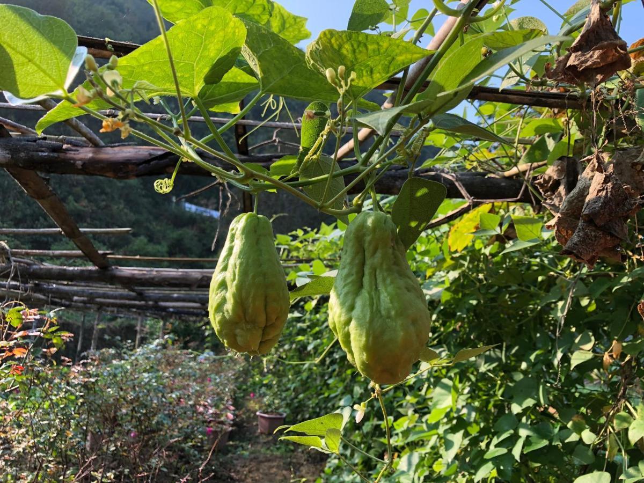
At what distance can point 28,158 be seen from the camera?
1.20 meters

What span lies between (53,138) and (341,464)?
1798 millimetres

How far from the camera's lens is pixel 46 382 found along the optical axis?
2.58m

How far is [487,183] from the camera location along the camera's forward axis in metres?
1.19

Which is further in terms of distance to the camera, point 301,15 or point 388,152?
point 301,15

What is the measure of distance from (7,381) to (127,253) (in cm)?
951

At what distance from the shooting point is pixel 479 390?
4.24 ft

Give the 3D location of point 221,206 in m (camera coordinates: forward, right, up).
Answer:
(1.15, -0.22, 0.08)

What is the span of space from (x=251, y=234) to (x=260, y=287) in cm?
4

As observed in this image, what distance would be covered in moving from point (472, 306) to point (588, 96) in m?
0.69

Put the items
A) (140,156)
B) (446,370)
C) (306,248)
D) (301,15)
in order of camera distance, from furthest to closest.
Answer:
1. (306,248)
2. (446,370)
3. (140,156)
4. (301,15)

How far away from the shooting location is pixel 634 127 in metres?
0.63

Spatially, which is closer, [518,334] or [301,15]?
[301,15]

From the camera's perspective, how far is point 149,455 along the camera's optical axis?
116 inches

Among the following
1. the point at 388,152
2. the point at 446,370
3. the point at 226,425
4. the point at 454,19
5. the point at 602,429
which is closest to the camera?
the point at 388,152

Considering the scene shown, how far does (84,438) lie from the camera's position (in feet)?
7.45

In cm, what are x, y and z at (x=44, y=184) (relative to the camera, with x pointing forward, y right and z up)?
(150, -79, 16)

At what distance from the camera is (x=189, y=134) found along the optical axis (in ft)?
1.03

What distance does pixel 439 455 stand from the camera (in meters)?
1.44

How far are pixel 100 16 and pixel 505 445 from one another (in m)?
2.39

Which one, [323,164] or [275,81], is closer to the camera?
[275,81]

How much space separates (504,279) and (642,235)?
12.3 inches

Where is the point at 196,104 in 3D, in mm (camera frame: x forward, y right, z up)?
(374, -89, 97)
